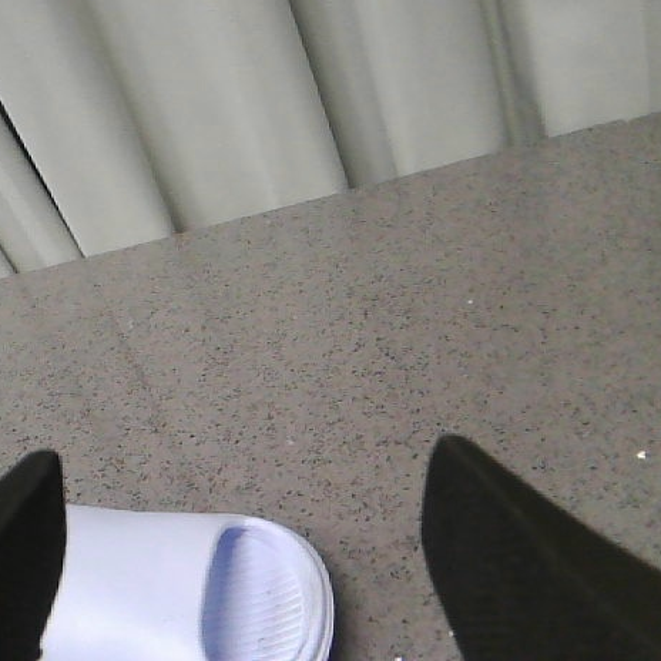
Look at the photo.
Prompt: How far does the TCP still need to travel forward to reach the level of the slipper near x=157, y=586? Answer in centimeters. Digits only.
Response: 13.0

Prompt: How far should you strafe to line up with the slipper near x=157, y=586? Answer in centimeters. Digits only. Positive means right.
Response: -3.5

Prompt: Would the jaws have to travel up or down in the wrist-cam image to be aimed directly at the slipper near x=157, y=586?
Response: down

